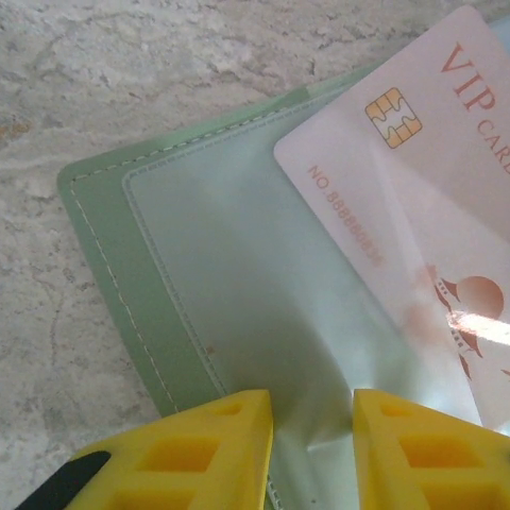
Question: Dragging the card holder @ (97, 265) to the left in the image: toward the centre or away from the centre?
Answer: away from the centre

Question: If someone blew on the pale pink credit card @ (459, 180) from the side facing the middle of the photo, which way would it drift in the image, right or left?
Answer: right

